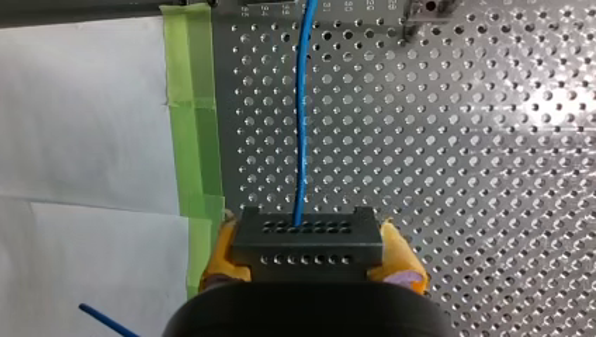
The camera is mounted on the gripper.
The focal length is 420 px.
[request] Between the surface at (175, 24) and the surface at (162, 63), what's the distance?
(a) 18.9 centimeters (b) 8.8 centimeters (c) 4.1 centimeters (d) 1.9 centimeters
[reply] (c)
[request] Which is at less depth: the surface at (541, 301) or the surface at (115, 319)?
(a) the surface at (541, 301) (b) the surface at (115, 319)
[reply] (a)
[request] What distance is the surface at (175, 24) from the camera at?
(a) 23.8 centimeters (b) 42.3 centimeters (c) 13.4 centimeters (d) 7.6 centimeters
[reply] (b)
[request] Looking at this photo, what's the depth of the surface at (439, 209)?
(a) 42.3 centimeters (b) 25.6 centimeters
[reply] (a)
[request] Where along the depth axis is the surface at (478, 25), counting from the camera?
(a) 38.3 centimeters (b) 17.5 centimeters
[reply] (a)
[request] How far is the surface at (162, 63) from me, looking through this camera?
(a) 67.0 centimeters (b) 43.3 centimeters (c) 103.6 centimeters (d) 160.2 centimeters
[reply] (b)
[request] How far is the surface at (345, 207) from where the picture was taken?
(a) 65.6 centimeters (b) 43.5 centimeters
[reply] (b)
